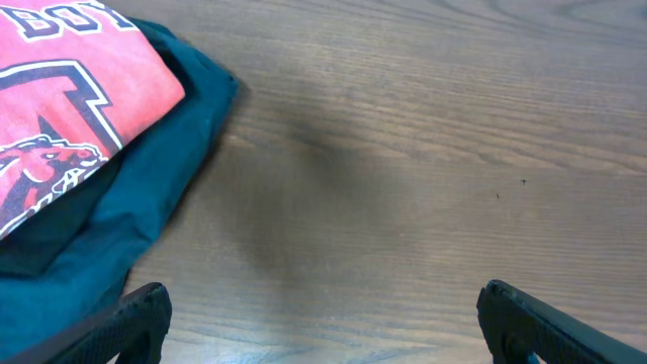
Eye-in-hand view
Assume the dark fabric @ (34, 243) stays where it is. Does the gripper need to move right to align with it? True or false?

False.

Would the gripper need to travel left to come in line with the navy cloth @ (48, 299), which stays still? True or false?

True.

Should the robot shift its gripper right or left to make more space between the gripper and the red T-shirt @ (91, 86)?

Right.

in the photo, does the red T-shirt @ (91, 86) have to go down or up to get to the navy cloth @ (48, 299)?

Down.

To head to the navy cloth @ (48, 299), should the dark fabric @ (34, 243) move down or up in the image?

Down.

